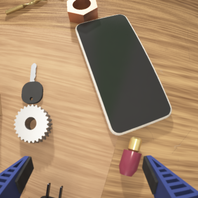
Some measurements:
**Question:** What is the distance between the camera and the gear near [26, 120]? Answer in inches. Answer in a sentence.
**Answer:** In this image, the depth of the gear near [26, 120] is roughly 6.4in.

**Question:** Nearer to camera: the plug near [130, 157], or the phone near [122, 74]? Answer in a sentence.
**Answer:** Comparing the plug near [130, 157] and the phone near [122, 74], the smaller distance from the camera belongs to the plug.

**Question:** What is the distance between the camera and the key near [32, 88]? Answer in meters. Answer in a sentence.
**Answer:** The range from the camera to the key near [32, 88] is 0.179m.

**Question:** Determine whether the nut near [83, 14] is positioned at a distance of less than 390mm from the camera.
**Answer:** Yes

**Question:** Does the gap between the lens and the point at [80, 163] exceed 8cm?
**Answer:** Yes

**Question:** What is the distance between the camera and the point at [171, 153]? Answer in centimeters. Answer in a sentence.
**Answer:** The z-distance from the camera to the point at [171, 153] is 16.1cm.

